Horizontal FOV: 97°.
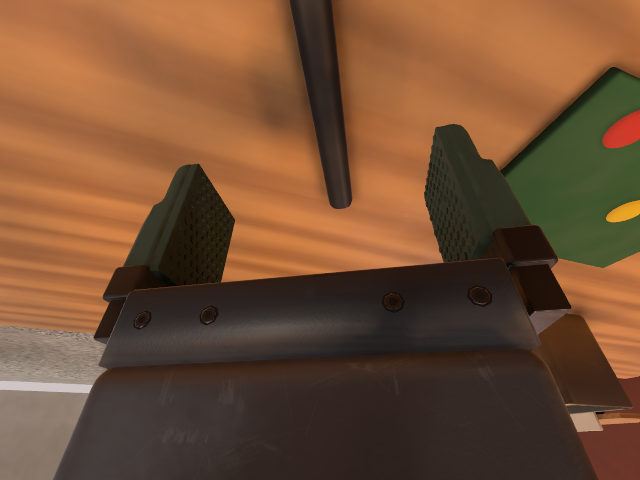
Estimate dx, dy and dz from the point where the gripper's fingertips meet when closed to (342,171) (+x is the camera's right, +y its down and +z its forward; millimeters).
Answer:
(15, -18, 58)

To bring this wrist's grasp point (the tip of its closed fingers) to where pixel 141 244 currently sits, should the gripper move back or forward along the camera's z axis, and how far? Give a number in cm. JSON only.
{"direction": "back", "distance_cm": 3.2}

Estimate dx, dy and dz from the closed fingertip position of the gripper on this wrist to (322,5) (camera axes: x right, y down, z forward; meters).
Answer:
(0.002, -0.069, -0.012)

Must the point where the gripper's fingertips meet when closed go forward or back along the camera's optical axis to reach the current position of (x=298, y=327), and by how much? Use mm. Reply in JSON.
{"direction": "back", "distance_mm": 66}

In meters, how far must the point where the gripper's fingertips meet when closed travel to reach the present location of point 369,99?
0.069

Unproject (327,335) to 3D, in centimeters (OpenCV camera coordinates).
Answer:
(0.2, 2.0, 6.1)

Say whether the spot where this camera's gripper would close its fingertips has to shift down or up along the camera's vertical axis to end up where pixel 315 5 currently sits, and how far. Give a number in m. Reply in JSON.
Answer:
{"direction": "up", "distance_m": 0.069}

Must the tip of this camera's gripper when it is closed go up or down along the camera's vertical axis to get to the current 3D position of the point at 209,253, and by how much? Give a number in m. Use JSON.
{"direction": "down", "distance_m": 0.032}

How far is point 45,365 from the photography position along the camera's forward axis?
3.826 metres

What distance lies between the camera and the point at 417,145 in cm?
18.7

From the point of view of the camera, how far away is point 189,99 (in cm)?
16.2

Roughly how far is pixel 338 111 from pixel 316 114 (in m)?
0.012

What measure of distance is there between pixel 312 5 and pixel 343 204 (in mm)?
119

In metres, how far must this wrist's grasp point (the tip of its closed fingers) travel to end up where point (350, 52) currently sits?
0.070

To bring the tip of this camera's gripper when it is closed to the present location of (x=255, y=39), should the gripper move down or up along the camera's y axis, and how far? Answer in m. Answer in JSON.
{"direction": "up", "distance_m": 0.070}

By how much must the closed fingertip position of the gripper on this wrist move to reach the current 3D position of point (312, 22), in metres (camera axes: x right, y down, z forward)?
(-0.002, -0.065, -0.008)

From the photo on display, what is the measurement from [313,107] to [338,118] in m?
0.015

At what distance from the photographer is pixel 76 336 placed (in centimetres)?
283.9

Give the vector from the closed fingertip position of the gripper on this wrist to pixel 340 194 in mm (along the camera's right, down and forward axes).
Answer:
(15, -6, 74)

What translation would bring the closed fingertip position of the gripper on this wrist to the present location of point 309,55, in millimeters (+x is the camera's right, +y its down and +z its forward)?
(-4, -58, 3)
